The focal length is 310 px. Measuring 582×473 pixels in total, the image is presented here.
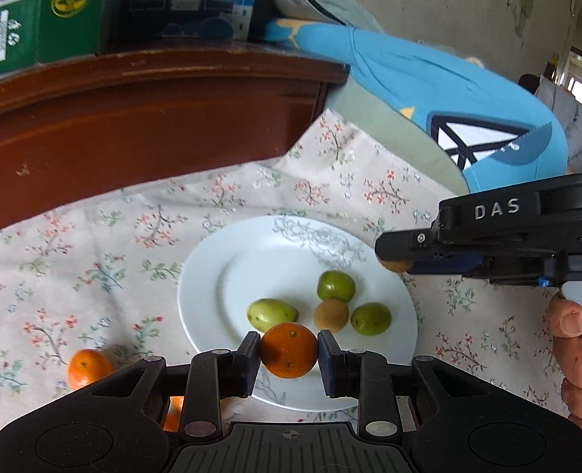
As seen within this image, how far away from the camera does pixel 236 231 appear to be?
0.295 metres

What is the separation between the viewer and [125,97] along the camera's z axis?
24.9 cm

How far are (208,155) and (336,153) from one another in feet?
0.542

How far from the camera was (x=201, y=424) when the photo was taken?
2.31 inches

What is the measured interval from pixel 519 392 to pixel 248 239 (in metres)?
0.314

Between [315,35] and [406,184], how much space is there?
27.8cm

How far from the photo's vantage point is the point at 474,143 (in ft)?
0.883

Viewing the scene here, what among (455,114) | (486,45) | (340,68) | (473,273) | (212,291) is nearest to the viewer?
(473,273)

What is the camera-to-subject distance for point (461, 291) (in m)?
0.301

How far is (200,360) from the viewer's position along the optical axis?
0.092 m

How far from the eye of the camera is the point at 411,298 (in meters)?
0.271

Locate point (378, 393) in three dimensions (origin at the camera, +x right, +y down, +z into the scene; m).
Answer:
(0.023, 0.041, 0.072)

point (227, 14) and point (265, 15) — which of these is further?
point (265, 15)

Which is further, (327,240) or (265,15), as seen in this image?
(265,15)

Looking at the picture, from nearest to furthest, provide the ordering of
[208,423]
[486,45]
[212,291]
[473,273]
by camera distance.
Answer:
1. [208,423]
2. [473,273]
3. [212,291]
4. [486,45]

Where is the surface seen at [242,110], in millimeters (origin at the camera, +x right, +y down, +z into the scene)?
(-58, -151, 345)

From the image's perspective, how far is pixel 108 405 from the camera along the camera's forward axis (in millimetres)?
59

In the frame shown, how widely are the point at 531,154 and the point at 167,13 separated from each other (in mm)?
549

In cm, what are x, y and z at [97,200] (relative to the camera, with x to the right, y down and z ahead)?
(-21.1, -4.4, 29.1)

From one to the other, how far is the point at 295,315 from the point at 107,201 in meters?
0.236

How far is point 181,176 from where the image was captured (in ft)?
1.149

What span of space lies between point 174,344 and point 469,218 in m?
0.203
